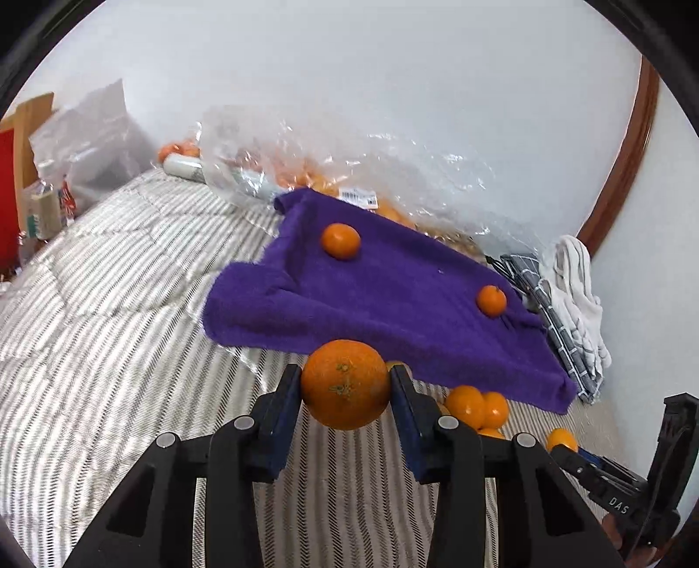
farther target (the orange at 345,385, the spot at 411,433) = orange at 345,385
pixel of the plastic bag = 350,162
the spot at 260,221 vs the spot at 351,323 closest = spot at 351,323
spatial distance the spot at 148,130 to the towel at 393,297 (m) = 0.548
